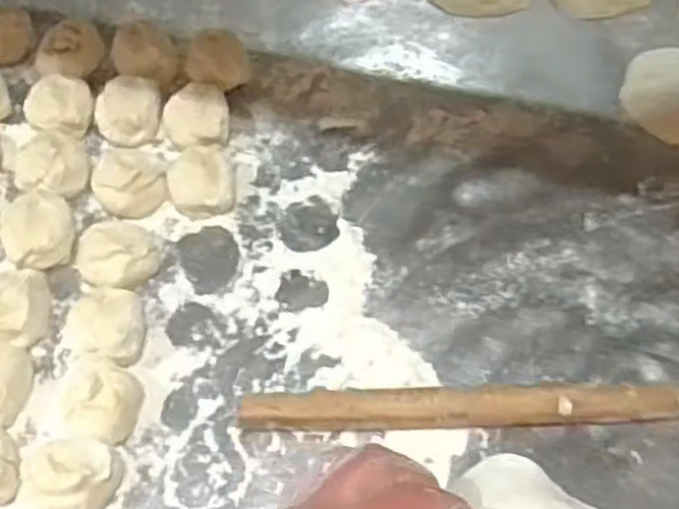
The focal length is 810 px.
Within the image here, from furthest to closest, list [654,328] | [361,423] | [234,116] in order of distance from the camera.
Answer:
[234,116] → [654,328] → [361,423]

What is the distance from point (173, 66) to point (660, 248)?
0.393 m

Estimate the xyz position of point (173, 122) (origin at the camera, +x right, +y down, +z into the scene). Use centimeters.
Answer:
(-12.6, -10.0, 61.3)

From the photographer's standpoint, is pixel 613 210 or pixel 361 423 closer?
pixel 361 423

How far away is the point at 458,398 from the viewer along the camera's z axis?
521 mm

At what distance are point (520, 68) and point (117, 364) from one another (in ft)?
1.275

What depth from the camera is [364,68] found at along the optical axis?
668mm

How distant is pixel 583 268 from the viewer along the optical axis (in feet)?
1.949

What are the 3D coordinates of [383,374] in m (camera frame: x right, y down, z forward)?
(0.029, 0.081, 0.550)

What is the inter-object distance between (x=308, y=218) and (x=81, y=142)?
18.4cm

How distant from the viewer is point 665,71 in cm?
64.7

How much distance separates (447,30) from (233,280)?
0.283 meters

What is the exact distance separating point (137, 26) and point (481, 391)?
378mm

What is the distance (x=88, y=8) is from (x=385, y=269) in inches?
13.00

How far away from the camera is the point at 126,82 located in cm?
60.5

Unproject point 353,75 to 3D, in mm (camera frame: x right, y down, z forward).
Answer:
(12, -146, 665)

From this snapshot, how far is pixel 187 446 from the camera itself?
1.713 ft

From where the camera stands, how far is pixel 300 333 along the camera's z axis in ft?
1.844

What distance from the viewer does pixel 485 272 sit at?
592 mm

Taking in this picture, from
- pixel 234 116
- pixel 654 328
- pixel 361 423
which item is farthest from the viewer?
pixel 234 116

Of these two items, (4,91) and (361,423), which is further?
(4,91)

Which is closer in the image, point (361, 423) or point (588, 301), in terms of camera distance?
point (361, 423)

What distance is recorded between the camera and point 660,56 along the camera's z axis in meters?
0.655
